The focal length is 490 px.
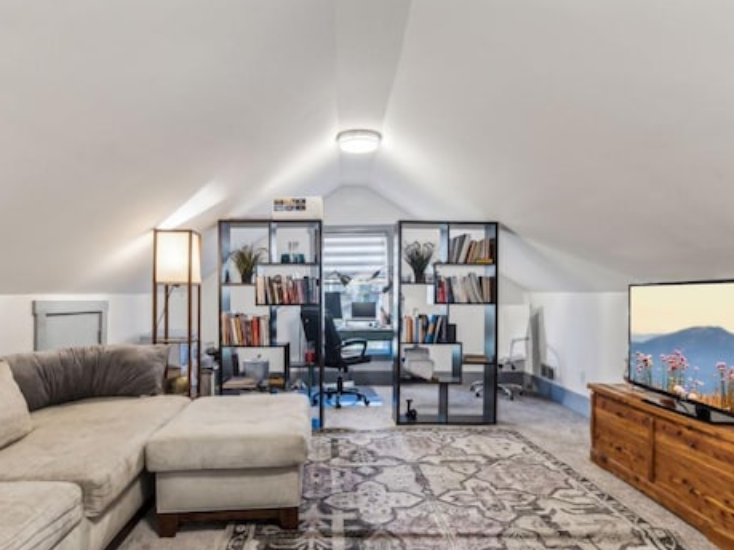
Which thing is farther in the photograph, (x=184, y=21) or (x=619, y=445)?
(x=619, y=445)

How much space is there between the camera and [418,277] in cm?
468

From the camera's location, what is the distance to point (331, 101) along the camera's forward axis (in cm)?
338

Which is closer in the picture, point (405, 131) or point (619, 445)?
point (619, 445)

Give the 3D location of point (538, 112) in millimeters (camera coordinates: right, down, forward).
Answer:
(841, -798, 2509)

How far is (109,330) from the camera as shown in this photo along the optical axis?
4.44 metres

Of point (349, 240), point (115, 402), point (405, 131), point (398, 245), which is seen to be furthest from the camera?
point (349, 240)

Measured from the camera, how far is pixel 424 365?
4478 millimetres

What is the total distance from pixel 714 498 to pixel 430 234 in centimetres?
423

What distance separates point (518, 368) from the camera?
604cm

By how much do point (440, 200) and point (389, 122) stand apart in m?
1.50

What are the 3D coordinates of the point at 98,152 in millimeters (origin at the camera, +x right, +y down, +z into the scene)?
(-1280, -579, 2294)

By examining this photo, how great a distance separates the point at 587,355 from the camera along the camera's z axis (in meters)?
4.76

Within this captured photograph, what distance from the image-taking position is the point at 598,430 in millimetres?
3357

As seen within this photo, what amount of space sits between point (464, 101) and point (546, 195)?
0.97m

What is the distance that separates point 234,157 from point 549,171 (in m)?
2.08

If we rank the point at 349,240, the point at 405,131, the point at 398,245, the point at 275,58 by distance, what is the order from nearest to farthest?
the point at 275,58
the point at 405,131
the point at 398,245
the point at 349,240

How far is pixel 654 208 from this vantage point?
8.73 ft

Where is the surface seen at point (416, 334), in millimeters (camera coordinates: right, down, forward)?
(463, 574, 4641)

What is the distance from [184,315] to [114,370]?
2.73 meters

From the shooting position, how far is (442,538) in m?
2.29

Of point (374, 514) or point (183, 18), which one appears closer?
point (183, 18)

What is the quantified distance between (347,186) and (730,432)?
4.87 m
